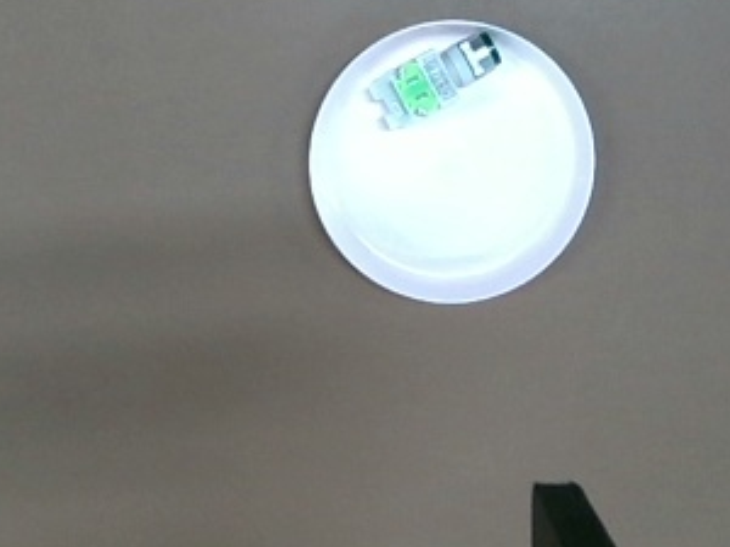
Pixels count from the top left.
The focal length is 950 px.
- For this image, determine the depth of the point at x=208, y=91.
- ~61.8cm
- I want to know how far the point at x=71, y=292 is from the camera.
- ~64.5cm
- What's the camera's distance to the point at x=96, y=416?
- ~66.3cm
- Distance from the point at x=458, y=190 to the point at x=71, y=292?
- ~27.3cm
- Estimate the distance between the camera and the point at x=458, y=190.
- ~63.2cm
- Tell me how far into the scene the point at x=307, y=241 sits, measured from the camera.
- ~64.0cm
